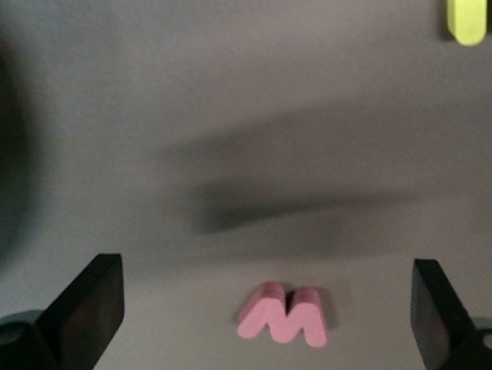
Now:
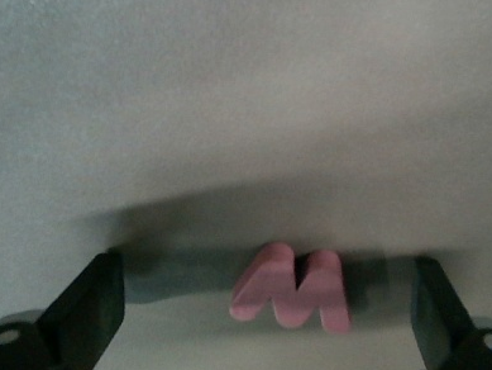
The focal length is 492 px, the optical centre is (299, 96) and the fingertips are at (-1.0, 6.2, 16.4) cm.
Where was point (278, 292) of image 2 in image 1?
[273, 319]
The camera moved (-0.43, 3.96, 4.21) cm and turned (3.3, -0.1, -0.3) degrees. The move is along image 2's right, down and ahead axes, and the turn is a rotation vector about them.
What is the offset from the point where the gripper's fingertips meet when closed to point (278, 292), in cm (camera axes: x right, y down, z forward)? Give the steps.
In image 1: (273, 319)
Lens distortion: small
Corrected for the turn = (273, 319) rotated by (-3.3, 0.1, 0.3) degrees = (272, 354)
Shift in y = 354 − 292 = 62 px
Pixels from centre = 354 − 96 = 258 px
Depth = (focal length × move down − pixels from centre × move ahead) / shift = (492 × 3.96 − 258 × 4.21) / 62 = (1948.32 − 1086.18) / 62 = 862.14 / 62 = 13.9 cm
Right of the camera = (x − centre x) × depth / focal length = (278 − 299) × 13.9 / 492 = -0.6 cm
Down from the camera = (y − centre y) × depth / focal length = (292 − 96) × 13.9 / 492 = 5.5 cm
From the fingertips = (right, down, depth) − fingertips = (-0.6, 5.5, 13.9) − (-1.0, 6.2, 16.4) = (0.4, -0.7, -2.5) cm
Would closing now pinch that exact spot? yes
